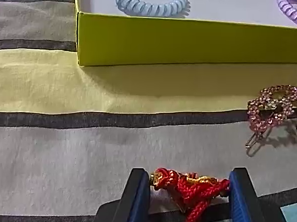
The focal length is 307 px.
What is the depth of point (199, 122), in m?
0.16
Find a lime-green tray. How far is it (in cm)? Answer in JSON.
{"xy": [234, 50], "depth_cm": 18.3}
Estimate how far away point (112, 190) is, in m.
0.12
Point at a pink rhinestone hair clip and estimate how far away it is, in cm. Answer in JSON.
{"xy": [269, 104], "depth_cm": 17.5}
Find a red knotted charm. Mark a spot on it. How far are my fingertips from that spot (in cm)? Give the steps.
Where the fingertips would meet: at (190, 177), depth ≈ 13.1 cm
Red knotted charm: at (191, 188), depth ≈ 11.9 cm
Ahead = object depth - fingertip depth = 11.9 - 13.1 = -1.2 cm
Right of the fingertips ≈ 0.0 cm
Down from the fingertips ≈ 0.1 cm
Distance = √(ahead² + right² + down²) = √((-1.2)² + 0.0² + 0.1²) = 1.2 cm
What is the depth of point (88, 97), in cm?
15.0
